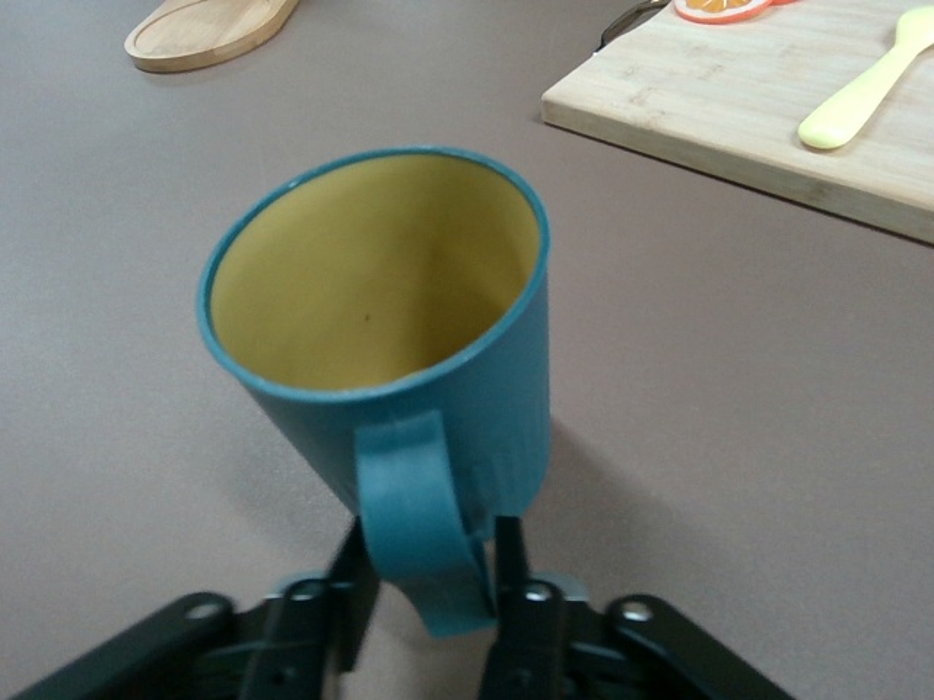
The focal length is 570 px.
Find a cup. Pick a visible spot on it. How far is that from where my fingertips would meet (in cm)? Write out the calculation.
Where the fingertips would meet: at (436, 569), depth ≈ 16.4 cm
Cup: at (374, 298), depth ≈ 17.6 cm
Forward = object depth - fingertip depth = 17.6 - 16.4 = 1.2 cm
Right of the fingertips ≈ -2.0 cm
Down from the fingertips ≈ -8.0 cm
Total distance = √(forward² + right² + down²) = √(1.2² + (-2.0)² + (-8.0)²) = 8.3 cm
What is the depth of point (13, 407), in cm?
24.7
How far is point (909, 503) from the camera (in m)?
0.170
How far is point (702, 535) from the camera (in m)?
0.173
